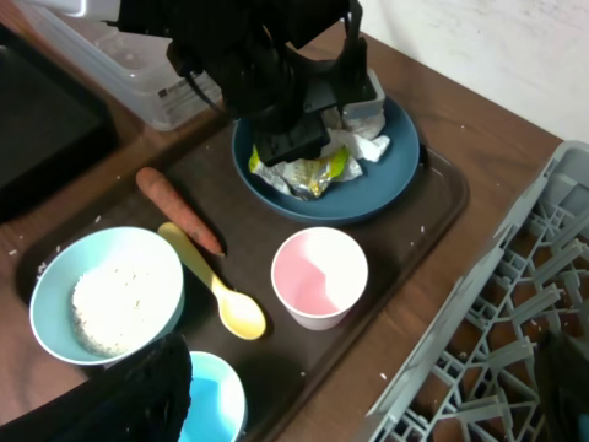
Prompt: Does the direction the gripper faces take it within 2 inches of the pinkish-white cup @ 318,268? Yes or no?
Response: no

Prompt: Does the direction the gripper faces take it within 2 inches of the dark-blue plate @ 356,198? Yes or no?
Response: no

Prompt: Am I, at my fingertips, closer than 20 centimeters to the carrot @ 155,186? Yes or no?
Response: no

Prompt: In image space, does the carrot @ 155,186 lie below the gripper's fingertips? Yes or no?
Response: no

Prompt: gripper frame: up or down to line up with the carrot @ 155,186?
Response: down

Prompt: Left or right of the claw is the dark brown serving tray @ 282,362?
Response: left

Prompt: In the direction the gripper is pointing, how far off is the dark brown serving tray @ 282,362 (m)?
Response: approximately 0.20 meters

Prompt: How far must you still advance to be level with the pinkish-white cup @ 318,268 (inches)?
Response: approximately 10 inches

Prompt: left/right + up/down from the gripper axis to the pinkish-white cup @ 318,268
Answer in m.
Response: left by 0.04 meters, down by 0.12 meters

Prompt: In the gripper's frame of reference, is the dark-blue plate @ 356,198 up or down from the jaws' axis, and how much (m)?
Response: down by 0.09 meters

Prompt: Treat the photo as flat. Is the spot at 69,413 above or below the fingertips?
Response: below

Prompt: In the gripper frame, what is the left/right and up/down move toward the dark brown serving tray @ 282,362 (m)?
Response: left by 0.07 meters, down by 0.20 meters

